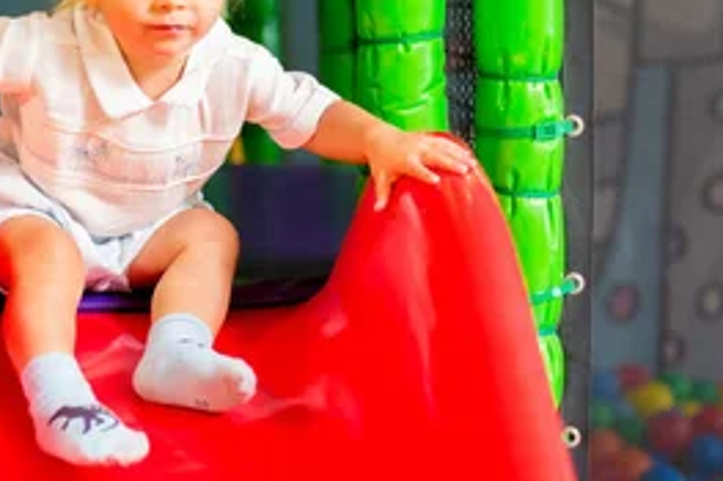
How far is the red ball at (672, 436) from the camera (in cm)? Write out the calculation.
Edge pixels: (671, 409), (671, 457)
Physical span ≈ 5.2 cm
Span in pixels = 457 − 409 = 48 px
Focal length ≈ 1860 px
Depth = focal length × physical span ÷ span in pixels = 1860 × 5.2 ÷ 48 = 201.5 cm
